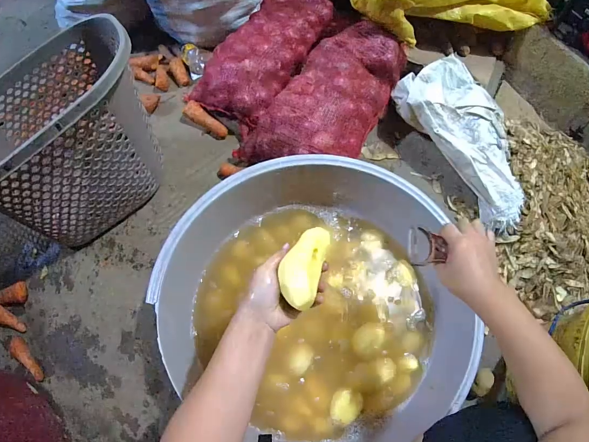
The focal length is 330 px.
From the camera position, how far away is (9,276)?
673mm

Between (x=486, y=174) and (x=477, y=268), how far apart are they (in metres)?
0.467

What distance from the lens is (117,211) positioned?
701mm

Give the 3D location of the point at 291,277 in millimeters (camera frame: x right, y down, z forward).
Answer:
(-4, 65, 383)

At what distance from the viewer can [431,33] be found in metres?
0.916

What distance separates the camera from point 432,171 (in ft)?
2.786

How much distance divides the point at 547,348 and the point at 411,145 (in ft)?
2.306

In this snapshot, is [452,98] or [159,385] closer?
[159,385]

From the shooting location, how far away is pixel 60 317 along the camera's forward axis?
650 mm

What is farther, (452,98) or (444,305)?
(452,98)

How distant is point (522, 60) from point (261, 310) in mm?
1196

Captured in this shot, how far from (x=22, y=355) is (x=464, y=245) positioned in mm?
958

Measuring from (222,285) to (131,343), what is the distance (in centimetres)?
27.4

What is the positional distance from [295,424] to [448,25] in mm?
1234

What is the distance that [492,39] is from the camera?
88.6 cm

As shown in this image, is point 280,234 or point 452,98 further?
point 452,98

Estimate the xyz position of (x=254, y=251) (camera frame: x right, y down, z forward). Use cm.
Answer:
(-8.3, 6.1, 67.3)

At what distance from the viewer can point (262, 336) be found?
367 mm

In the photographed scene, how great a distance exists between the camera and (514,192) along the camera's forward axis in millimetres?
682

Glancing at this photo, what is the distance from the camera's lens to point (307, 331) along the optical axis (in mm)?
598

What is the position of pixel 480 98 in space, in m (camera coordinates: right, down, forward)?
(0.532, -0.361, 0.803)
